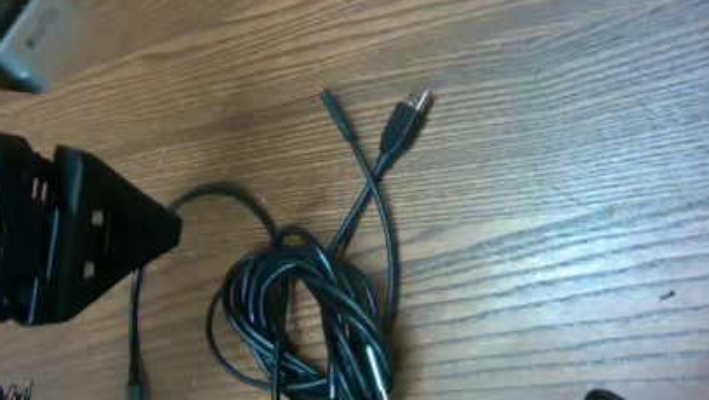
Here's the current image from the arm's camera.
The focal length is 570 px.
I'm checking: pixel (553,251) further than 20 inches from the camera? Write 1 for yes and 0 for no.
0

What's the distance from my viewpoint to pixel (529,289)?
27.8 centimetres or so.

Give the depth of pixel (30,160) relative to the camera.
Estimated at 19.6 centimetres.

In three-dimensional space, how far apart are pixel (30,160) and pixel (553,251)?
Looks like 23.0 centimetres.

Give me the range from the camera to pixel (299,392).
30.1 centimetres from the camera.

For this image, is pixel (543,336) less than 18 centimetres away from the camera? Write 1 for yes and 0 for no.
0

